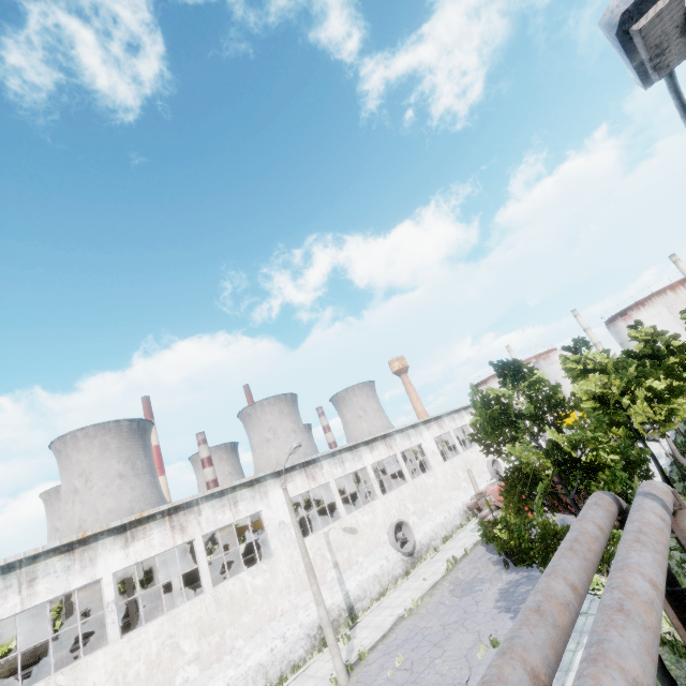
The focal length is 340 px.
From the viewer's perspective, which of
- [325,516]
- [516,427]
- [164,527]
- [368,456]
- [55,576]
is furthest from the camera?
[325,516]

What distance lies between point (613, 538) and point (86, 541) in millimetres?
20082

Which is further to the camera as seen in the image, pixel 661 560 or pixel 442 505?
pixel 442 505

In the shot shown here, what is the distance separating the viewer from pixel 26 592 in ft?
45.6

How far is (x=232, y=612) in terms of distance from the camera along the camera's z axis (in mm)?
17672

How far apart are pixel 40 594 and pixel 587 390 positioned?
28835 mm

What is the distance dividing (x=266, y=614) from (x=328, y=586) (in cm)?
428

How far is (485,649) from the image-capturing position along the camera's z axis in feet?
43.8

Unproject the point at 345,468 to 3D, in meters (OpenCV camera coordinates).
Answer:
(0.21, 9.77, 26.61)

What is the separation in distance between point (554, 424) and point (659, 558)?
5.57m

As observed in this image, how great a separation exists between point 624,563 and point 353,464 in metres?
23.5

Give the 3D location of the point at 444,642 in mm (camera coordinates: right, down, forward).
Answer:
(4448, 13156, 15062)

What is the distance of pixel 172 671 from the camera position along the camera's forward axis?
15.3 metres

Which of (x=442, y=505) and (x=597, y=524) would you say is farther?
(x=442, y=505)

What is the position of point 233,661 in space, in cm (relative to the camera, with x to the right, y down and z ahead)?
(-535, 1553, 1670)

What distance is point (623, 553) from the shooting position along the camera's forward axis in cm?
512

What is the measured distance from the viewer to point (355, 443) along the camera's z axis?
91.7 ft

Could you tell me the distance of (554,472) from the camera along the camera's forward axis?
9102 mm

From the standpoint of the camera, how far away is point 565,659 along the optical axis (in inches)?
446

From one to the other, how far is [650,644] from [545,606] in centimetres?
123

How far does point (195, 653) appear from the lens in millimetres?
16047

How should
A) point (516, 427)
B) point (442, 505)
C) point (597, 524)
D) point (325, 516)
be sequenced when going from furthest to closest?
point (325, 516)
point (442, 505)
point (516, 427)
point (597, 524)

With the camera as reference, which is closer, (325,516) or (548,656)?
(548,656)
